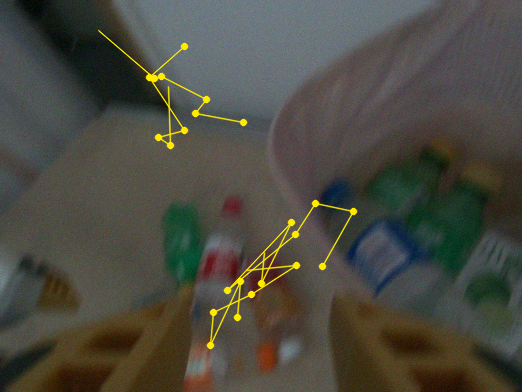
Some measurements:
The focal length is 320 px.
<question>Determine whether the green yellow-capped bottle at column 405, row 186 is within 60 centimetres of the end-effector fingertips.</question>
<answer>Yes.</answer>
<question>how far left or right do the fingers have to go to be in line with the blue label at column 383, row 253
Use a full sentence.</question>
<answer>The TCP must translate sideways to align with the blue label at column 383, row 253, by 8.7 centimetres right.</answer>
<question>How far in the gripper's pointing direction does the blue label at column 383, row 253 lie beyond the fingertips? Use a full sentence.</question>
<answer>The blue label at column 383, row 253 lies ahead of the gripper tips, along the gripper axis, by 11.8 centimetres.</answer>
